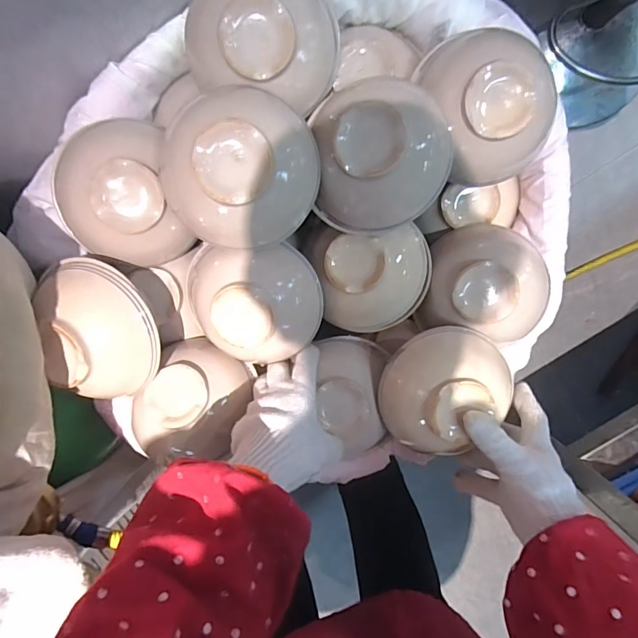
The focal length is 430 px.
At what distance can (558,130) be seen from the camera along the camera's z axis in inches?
18.05

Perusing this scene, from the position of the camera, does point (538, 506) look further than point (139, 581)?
Yes

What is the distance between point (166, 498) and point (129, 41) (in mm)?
439

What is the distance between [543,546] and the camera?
0.331 meters

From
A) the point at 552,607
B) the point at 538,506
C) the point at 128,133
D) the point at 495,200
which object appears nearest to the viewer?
the point at 552,607

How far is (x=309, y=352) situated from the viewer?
0.467 meters

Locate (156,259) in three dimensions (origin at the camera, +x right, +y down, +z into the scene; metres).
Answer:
(-0.177, -0.065, 0.471)

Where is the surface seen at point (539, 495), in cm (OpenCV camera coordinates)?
(18.6, 14.8, 36.4)

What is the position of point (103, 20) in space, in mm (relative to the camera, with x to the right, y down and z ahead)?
(-200, -276, 400)

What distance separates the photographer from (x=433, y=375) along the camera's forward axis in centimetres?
44.1

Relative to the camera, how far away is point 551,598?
0.308 m

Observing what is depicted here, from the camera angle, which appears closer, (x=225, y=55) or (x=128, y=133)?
(x=225, y=55)

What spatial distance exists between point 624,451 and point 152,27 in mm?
828

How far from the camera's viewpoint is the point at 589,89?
0.939 meters

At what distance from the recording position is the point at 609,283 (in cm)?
100.6

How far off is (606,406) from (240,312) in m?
1.019

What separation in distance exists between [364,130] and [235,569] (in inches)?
13.79

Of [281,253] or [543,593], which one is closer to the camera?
[543,593]

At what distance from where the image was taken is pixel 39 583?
370 mm

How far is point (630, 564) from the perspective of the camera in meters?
0.321

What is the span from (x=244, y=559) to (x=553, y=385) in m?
0.975

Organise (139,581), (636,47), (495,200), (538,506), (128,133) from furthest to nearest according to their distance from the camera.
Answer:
(636,47)
(495,200)
(128,133)
(538,506)
(139,581)

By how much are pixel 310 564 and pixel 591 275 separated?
3.243 feet
